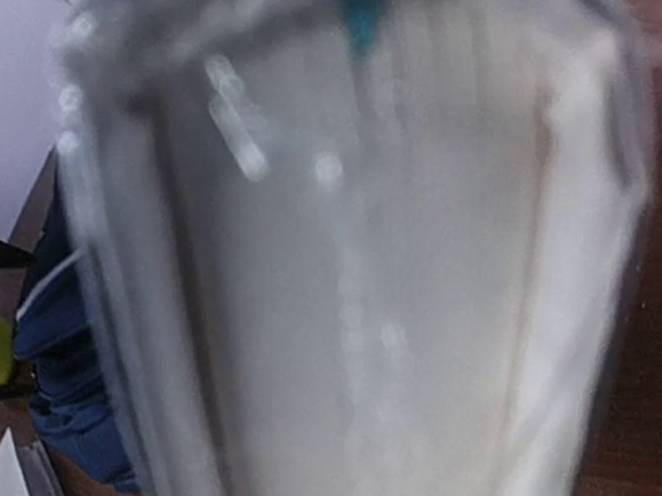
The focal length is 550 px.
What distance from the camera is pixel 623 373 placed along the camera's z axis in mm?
234

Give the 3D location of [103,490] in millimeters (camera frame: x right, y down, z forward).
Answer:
(-185, 194, 390)

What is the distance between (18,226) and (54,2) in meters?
0.407

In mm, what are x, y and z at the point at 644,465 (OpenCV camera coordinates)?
(141, 100, 209)

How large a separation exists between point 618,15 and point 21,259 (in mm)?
447

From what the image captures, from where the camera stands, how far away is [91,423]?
345 mm

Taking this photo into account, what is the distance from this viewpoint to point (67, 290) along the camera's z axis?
0.361 m

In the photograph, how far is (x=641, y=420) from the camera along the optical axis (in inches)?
8.62

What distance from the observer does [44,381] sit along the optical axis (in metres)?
0.365

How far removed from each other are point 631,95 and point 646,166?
5.5 cm

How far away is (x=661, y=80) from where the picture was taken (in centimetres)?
28.7

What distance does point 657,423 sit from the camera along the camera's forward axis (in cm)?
21.4

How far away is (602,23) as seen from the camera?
327mm

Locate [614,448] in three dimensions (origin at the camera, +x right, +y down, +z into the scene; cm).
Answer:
(13.0, 9.4, 22.1)

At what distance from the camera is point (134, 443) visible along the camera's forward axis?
33.9cm
